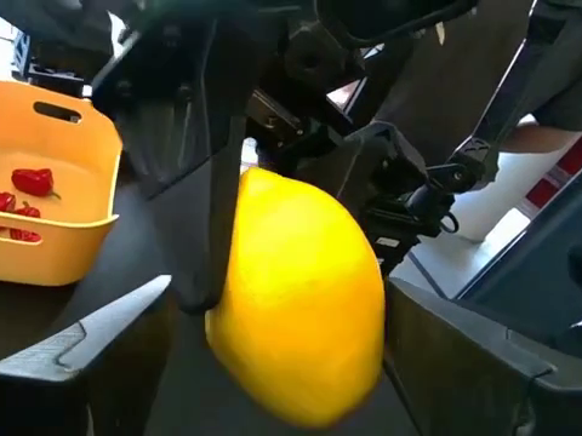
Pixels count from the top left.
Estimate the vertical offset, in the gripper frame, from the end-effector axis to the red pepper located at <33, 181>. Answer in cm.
down by 3.4 cm
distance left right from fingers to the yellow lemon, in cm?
right by 0.2 cm
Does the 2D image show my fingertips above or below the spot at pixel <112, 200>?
below
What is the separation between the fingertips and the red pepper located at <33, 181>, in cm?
33.5 cm
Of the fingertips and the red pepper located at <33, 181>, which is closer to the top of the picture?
the red pepper located at <33, 181>
